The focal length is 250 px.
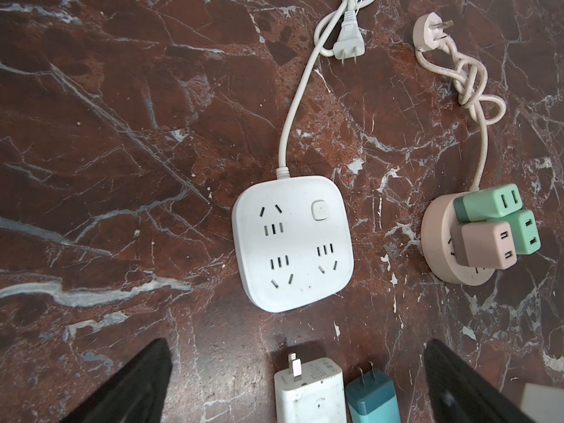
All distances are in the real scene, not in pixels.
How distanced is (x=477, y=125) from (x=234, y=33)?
341mm

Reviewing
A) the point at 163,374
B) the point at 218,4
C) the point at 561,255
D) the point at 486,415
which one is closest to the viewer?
the point at 486,415

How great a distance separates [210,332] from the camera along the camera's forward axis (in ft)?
0.694

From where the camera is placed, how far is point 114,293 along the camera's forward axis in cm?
19.4

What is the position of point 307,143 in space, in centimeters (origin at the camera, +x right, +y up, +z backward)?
(2.7, 6.3, -25.4)

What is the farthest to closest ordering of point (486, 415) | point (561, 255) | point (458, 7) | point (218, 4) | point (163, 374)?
point (561, 255), point (458, 7), point (218, 4), point (163, 374), point (486, 415)

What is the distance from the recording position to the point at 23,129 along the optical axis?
0.615ft

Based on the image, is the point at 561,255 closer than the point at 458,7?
No

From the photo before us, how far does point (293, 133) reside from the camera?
25.1 cm

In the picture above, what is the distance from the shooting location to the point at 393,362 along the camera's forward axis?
26.3 centimetres

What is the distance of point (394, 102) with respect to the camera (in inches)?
11.66

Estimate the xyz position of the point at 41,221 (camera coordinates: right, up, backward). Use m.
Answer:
(-0.161, -0.006, -0.186)

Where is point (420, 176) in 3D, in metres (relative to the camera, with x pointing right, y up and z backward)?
(0.170, 0.040, -0.299)

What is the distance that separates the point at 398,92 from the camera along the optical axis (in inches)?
11.80

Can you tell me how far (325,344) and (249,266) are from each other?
0.112 meters

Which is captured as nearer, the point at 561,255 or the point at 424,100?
the point at 424,100

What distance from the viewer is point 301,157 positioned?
251mm

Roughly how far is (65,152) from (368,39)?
1.024 ft

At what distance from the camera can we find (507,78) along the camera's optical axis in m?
0.379

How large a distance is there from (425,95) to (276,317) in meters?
0.309

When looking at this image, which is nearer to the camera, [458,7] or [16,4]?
[16,4]

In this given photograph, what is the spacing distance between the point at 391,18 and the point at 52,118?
0.360 metres

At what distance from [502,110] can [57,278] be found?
488mm
